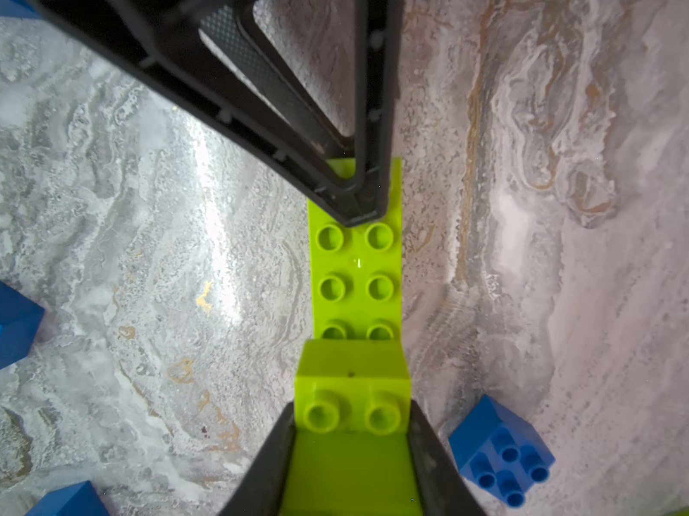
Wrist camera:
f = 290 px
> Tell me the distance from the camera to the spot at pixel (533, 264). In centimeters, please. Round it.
That's 13 centimeters.
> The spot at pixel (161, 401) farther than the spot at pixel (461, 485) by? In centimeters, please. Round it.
It's 10 centimeters deeper.
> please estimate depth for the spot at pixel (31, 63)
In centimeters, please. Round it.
Estimated at 13 centimeters.
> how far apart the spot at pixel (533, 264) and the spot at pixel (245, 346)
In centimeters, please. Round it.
About 15 centimeters.
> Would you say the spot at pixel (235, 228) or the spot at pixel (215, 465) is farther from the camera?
The spot at pixel (215, 465) is the farther one.
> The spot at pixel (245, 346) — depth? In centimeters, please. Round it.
That's 15 centimeters.
